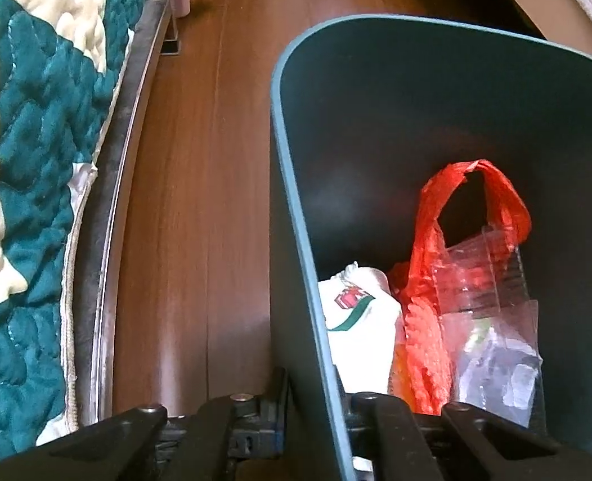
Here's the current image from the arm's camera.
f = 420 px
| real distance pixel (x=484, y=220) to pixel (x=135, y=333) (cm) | 32 |
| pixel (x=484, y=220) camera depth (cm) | 27 |
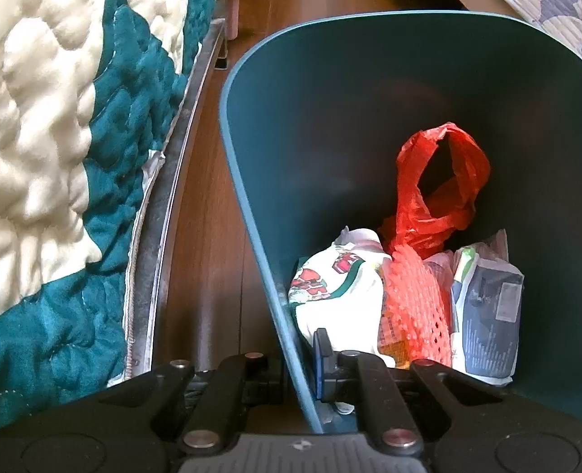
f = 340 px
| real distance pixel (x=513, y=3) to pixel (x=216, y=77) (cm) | 53 |
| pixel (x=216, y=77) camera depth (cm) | 53 |
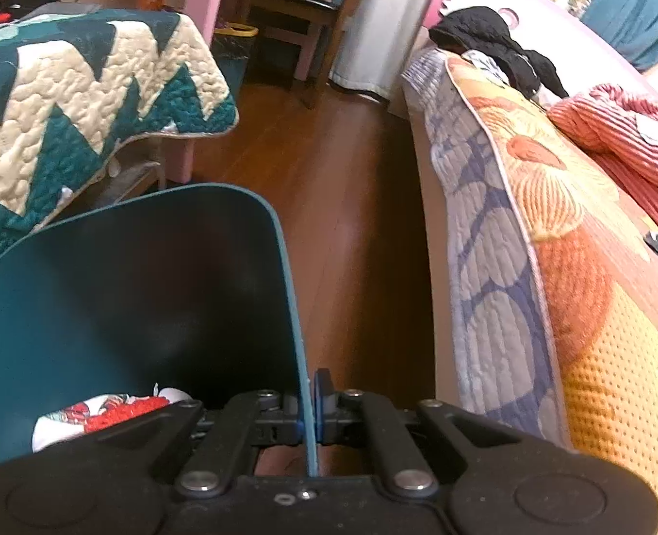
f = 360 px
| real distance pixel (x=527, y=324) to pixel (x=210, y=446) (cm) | 22 |
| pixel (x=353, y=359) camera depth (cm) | 56 |
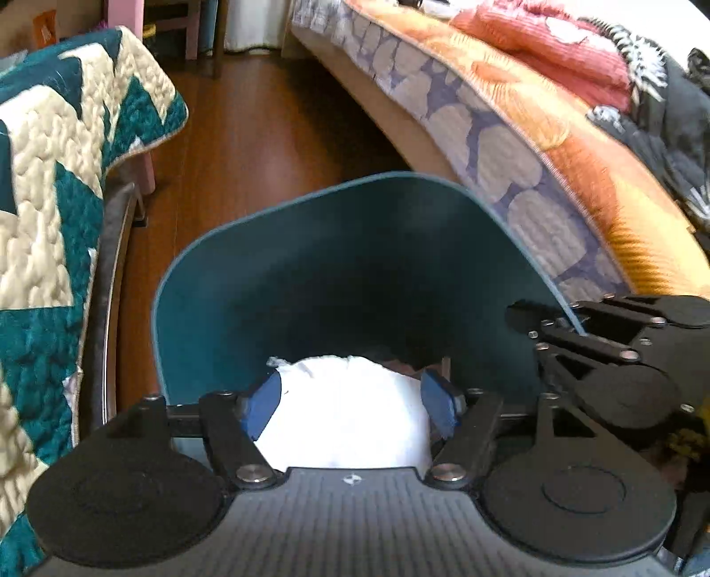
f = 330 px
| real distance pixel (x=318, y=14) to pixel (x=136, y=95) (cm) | 82 |
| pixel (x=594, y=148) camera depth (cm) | 25 |
